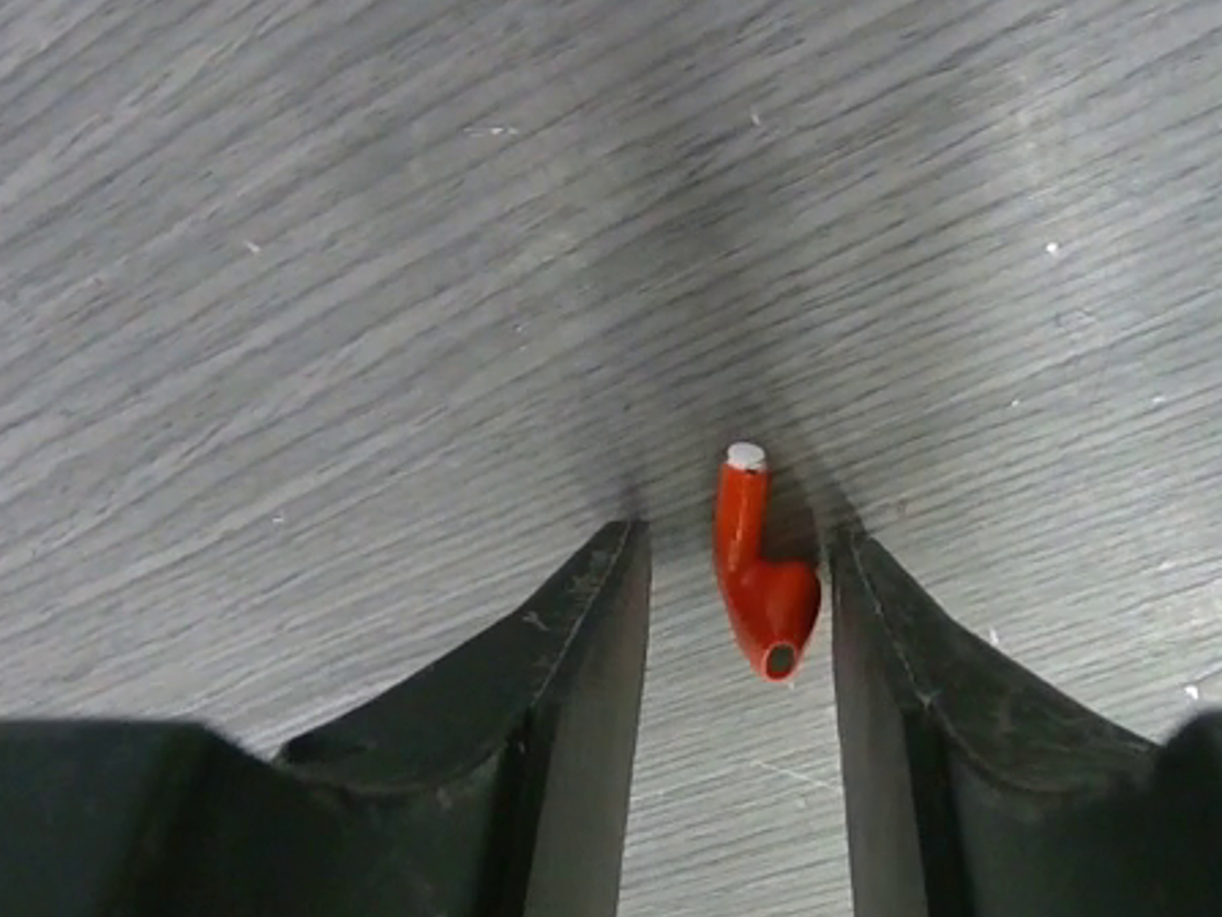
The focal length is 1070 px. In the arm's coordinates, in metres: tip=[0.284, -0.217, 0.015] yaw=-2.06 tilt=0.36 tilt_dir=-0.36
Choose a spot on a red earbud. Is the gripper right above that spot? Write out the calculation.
Red earbud: at (770, 596)
Going straight down, the gripper lands at: (734, 546)
Gap right in the picture ≈ 0.005 m
Gap up in the picture ≈ -0.004 m
Picture right, in the arm's axes = (cos(yaw), sin(yaw)) = (cos(-2.06), sin(-2.06)) = (-0.470, -0.883)
Picture up, in the arm's axes = (-sin(yaw), cos(yaw)) = (0.883, -0.470)
Move = gap right × picture right + gap up × picture up = 0.005 × (-0.470, -0.883) + (-0.004) × (0.883, -0.470) = (-0.006, -0.003) m
New position = tip + move = (0.284, -0.217) + (-0.006, -0.003) = (0.278, -0.220) m
Length of the move = √((-0.006)² + (-0.003)²) = 0.007 m
Lined up (within 0.02 m)? 0.007 < 0.02, so yes
